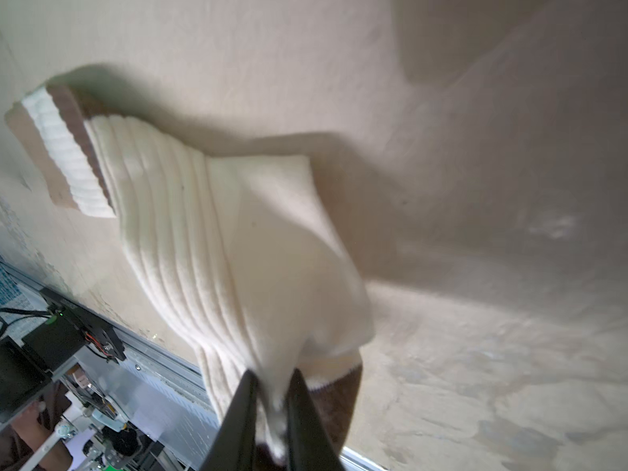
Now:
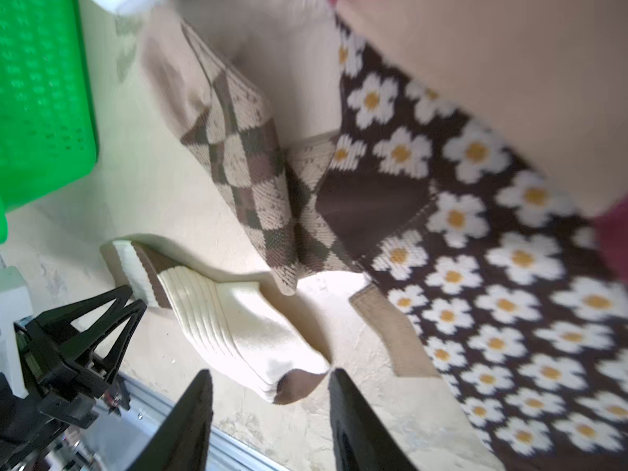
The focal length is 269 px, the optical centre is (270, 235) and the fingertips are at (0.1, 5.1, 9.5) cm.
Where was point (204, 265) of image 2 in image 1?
[186, 120]
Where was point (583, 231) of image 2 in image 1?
out of view
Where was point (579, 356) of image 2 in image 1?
out of view
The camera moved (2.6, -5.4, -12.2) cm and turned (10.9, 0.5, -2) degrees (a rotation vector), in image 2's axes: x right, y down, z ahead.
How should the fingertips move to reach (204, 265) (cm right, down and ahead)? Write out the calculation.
Same point in image 1: (186, 120)
Lens distortion: small
Corrected for the turn = (186, 120) rotated by (-10.9, -0.5, 2) degrees = (192, 174)
Parallax in y = 174 - 265 = -91 px
Pixels from centre = 174 - 235 = -61 px
Depth = (focal length * move down - pixels from centre * move ahead) / parallax = (269 * (-5.4) - (-61) * (-12.2)) / (-91) = (-1452.6 - 744.2) / (-91) = -2196.8 / (-91) = 24.1 cm
Right of the camera ~ -6.0 cm
Down from the camera ~ 2.5 cm
From the fingertips = (right, down, depth) - fingertips = (-6.0, 2.5, 24.1) - (0.1, 5.1, 9.5) = (-6.1, -2.6, 14.6) cm
Between the fingers? no
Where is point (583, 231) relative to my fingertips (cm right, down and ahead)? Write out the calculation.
Same point in image 1: out of view, so can't triangulate
Estimated depth ~ 9.4 cm
Right of the camera = (x - centre x) * depth / focal length = (583 - 270) * 9.4 / 269 = 10.9 cm
Down from the camera = (y - centre y) * depth / focal length = (231 - 235) * 9.4 / 269 = -0.1 cm
From the fingertips = (right, down, depth) - fingertips = (10.9, -0.1, 9.4) - (0.1, 5.1, 9.5) = (10.8, -5.2, -0.1) cm
Between the fingers? no
